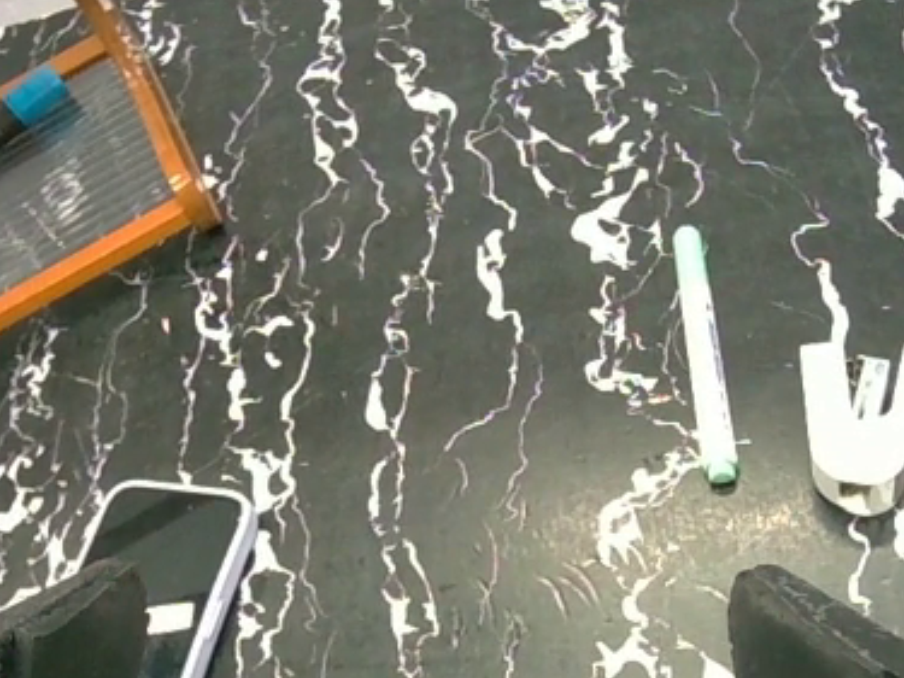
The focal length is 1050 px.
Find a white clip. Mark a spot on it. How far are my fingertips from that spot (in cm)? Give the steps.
Where the fingertips would meet: pixel (431, 586), depth ~ 14.9 cm
White clip: pixel (856, 425), depth ~ 37.3 cm
Forward = object depth - fingertip depth = 37.3 - 14.9 = 22.4 cm
Right of the fingertips ~ 14.0 cm
Down from the fingertips ~ -3.0 cm
Distance = sqrt(forward**2 + right**2 + down**2) = sqrt(22.4**2 + 14.0**2 + (-3.0)**2) = 26.6 cm
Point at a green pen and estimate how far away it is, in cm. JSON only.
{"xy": [693, 283], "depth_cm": 44.4}
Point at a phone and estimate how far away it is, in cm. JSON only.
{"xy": [174, 529], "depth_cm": 44.4}
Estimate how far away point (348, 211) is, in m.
0.527
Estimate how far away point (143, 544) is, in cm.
44.5
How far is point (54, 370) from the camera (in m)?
0.525
